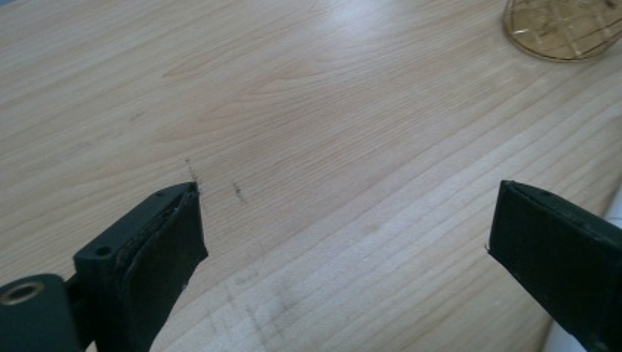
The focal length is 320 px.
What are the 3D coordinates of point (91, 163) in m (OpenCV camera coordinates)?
(-0.140, -0.008, 0.203)

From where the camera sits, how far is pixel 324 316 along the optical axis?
15.0 centimetres

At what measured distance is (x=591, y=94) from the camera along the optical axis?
195 mm

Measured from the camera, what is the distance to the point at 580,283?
0.224ft

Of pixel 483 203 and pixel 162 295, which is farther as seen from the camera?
pixel 483 203

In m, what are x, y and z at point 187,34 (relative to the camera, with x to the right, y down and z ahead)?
(-0.099, -0.113, 0.254)

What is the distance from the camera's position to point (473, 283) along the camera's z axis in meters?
0.151

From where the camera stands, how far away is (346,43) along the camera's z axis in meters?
0.234

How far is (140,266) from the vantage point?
0.063 metres

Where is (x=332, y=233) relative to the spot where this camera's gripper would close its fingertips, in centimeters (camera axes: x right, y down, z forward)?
(0.1, 2.4, 5.5)

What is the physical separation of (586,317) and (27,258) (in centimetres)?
24.3

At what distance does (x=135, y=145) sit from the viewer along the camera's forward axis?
206 millimetres

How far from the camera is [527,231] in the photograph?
8.2 centimetres

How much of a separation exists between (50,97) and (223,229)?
181 millimetres

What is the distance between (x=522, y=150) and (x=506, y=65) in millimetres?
68

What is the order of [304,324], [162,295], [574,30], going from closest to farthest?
[162,295] < [304,324] < [574,30]

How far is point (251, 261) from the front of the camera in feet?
0.540

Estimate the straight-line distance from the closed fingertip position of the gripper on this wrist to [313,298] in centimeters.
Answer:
6.8

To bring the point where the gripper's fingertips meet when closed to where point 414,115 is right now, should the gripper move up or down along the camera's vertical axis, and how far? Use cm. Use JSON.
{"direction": "up", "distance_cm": 4.4}

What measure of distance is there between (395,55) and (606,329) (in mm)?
198

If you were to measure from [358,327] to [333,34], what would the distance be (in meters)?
0.200

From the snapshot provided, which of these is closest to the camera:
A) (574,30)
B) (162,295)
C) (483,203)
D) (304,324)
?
(162,295)

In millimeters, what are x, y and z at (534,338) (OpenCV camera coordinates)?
(99, 72, 138)

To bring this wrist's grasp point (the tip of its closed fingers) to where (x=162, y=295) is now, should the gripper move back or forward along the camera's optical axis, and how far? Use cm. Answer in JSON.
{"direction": "back", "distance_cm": 4.0}

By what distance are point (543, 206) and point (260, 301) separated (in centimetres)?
12.5

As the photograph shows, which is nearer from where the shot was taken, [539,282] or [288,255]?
[539,282]

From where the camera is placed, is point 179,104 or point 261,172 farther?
point 179,104
